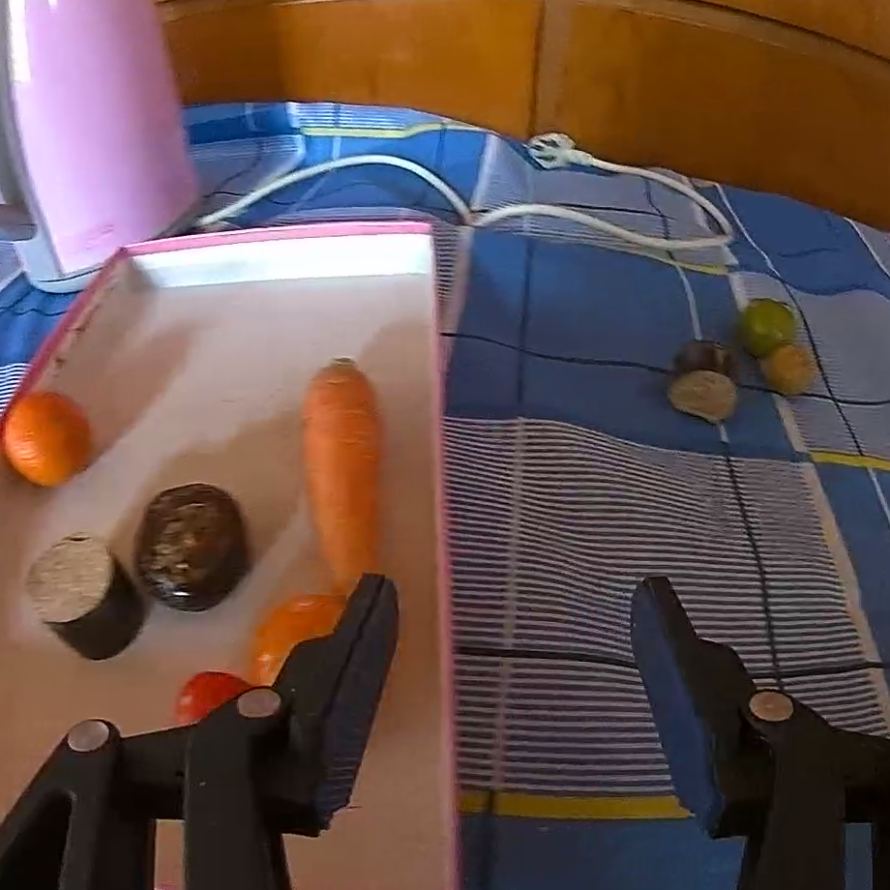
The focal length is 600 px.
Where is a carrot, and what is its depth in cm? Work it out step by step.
Pixel: (341, 432)
Edge pixels: (306, 478), (378, 475)
Size in pixels = √((378 - 306)² + (478 - 475)²) = 72 px
True size ≈ 2.4 cm
Distance = focal length × true size / size in pixels = 600 × 2.4 / 72 = 20.0 cm
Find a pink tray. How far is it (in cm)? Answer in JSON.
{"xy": [191, 349], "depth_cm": 25.4}
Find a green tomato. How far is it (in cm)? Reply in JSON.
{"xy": [766, 323], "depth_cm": 28.6}
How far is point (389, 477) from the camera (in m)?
0.211
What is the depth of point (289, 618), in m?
0.141
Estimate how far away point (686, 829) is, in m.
0.134
